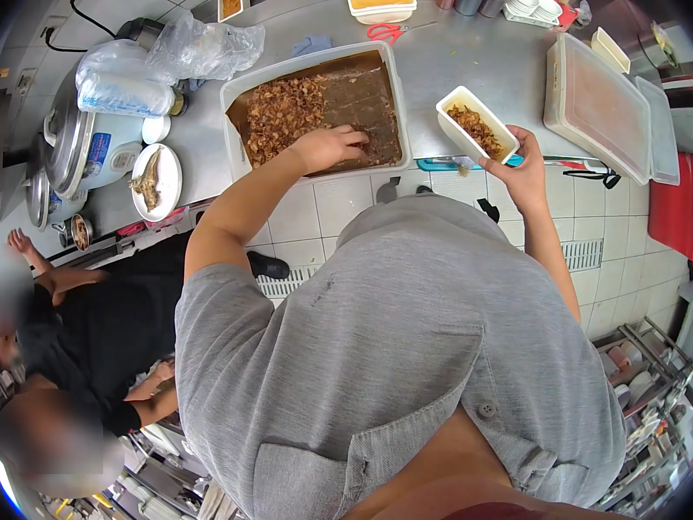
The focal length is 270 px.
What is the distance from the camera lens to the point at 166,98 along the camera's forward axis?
458 mm

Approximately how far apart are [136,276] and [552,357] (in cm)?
106.0

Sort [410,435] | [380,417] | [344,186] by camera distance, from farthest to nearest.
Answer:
[344,186], [380,417], [410,435]

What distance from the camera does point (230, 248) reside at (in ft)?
1.050

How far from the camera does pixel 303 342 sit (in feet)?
0.621

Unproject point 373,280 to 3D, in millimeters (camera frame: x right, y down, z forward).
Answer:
(21, 16, 210)

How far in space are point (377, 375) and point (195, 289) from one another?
0.193 m

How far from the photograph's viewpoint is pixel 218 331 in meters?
0.196

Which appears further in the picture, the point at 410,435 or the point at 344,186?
the point at 344,186

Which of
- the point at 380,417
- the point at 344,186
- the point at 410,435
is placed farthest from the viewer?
the point at 344,186

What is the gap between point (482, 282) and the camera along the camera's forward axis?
0.200 meters

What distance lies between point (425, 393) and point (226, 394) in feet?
0.436

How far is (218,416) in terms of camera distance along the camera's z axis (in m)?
0.145

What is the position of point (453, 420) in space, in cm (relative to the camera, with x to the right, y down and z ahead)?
(6.7, 10.1, 13.5)

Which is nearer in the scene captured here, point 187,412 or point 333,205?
point 187,412

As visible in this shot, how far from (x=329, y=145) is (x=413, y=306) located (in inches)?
13.87

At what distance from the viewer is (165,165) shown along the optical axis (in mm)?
622

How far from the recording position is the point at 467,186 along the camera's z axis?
120.3cm

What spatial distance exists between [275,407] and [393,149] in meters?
0.516

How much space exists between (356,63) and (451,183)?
3.098 feet

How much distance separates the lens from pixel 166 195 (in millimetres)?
634

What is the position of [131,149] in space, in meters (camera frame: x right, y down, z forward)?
(-0.635, -0.328, 0.544)

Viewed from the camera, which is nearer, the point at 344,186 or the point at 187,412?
the point at 187,412
